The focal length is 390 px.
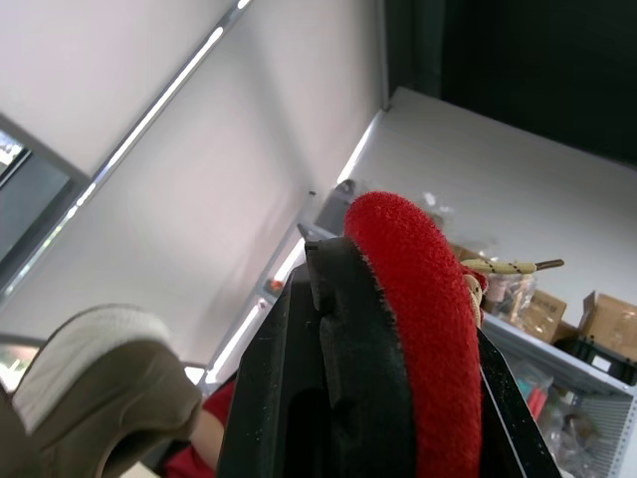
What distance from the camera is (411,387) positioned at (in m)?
0.056

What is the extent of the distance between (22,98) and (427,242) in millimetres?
1058

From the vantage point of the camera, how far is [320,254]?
71 millimetres

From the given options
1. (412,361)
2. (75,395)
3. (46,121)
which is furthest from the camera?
(46,121)

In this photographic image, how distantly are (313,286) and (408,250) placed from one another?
0.057 feet

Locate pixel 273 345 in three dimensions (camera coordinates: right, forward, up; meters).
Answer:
(-0.008, 0.068, -0.019)

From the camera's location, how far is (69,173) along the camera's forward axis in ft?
3.177

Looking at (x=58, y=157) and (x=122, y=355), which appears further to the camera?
(x=58, y=157)

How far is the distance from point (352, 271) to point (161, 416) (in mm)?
218

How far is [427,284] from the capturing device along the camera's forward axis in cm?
6.0

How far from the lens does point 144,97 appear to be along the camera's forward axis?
108.4 centimetres

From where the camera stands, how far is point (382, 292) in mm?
63

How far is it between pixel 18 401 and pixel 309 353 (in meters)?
0.257

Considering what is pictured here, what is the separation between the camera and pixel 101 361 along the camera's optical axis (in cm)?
24.3

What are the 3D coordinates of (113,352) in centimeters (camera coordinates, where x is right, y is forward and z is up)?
(-13.2, 24.9, -7.4)

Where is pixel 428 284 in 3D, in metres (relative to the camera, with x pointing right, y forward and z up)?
(0.017, 0.060, -0.007)

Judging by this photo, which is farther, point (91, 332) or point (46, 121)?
point (46, 121)

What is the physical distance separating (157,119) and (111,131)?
0.153m

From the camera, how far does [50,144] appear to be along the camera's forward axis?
91.7 centimetres

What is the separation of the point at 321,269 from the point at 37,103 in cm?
105.8

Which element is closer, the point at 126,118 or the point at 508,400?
the point at 508,400

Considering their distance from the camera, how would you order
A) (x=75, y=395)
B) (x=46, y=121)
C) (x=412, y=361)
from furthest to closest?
1. (x=46, y=121)
2. (x=75, y=395)
3. (x=412, y=361)

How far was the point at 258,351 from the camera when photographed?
0.067 meters
